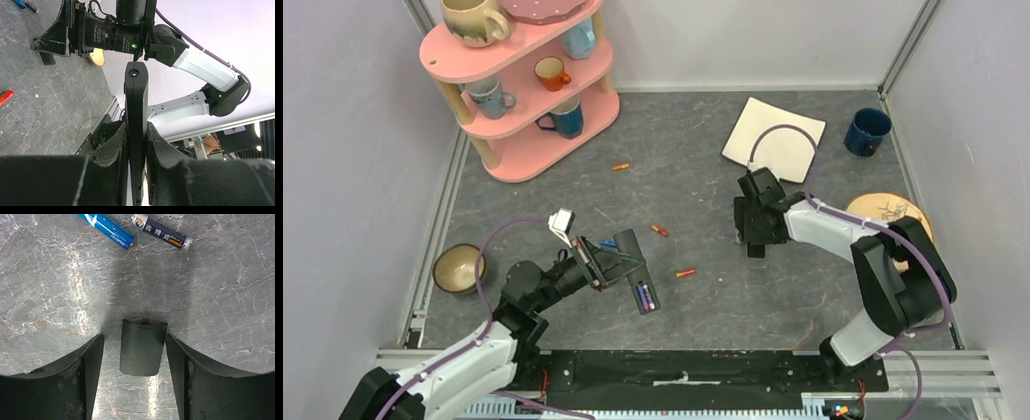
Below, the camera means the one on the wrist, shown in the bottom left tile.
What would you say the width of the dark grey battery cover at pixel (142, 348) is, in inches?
The dark grey battery cover at pixel (142, 348): about 1.5 inches.

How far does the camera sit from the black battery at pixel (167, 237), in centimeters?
It's roughly 11.1 centimeters from the lens.

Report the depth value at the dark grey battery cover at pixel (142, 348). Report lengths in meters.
The camera is 0.147 meters from the dark grey battery cover at pixel (142, 348).

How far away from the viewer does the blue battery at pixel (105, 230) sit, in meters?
Roughly 0.109 meters from the viewpoint.

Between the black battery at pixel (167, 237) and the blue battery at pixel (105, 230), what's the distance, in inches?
Straight line: 1.6 inches.

